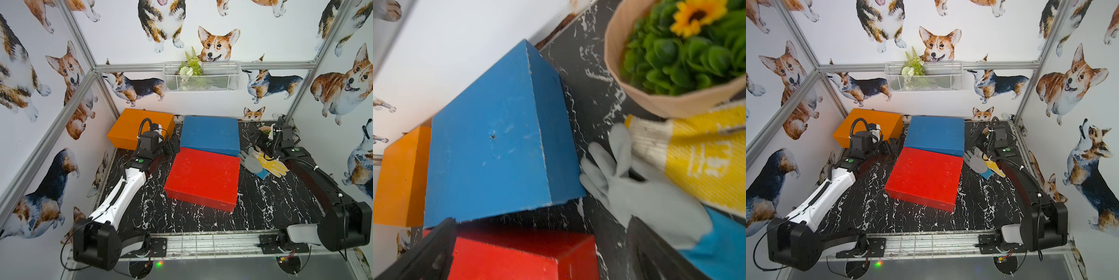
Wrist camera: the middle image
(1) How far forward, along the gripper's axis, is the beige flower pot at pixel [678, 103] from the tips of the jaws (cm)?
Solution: That'd be 8.5 centimetres.
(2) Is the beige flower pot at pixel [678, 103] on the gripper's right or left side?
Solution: Right.
